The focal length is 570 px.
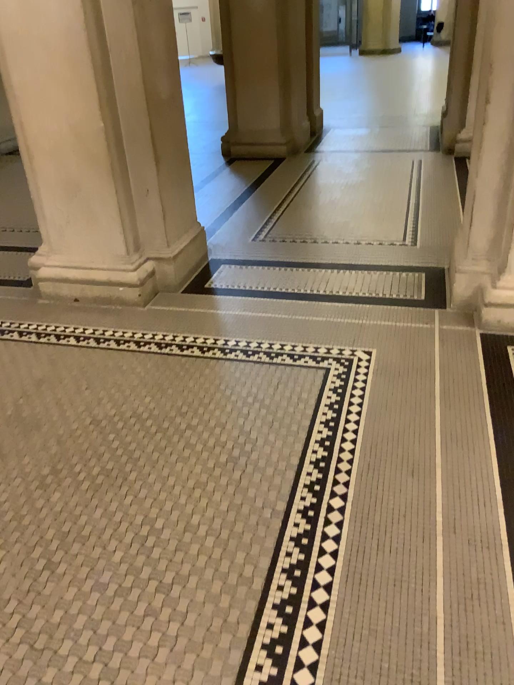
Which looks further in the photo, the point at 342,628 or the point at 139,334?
the point at 139,334

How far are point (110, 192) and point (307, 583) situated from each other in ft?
7.98

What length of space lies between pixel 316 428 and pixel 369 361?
22.4 inches

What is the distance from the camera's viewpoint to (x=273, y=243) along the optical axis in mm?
4289

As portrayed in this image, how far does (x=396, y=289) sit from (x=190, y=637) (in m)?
2.43

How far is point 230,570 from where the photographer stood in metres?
1.78

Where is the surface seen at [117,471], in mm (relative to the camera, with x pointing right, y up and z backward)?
(-537, -529, -2211)

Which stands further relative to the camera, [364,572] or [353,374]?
[353,374]

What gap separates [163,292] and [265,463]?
5.69 ft

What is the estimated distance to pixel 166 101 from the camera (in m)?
3.33

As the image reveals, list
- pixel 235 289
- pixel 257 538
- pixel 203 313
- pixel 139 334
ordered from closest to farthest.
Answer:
pixel 257 538 < pixel 139 334 < pixel 203 313 < pixel 235 289

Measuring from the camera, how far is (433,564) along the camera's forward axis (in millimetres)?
1755

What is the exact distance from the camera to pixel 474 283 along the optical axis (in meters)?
3.12

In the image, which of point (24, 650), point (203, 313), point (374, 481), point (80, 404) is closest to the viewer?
point (24, 650)

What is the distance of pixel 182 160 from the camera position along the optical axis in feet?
12.1

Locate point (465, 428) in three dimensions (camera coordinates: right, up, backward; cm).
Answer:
(85, -38, -231)

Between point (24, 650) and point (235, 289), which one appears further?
point (235, 289)

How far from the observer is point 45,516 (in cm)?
202

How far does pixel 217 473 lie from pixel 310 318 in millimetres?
1288

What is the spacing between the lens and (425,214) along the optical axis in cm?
461

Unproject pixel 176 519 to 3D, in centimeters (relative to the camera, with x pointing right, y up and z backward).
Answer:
(-28, -64, -198)

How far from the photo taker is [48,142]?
10.6 feet

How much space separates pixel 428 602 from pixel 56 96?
9.73ft
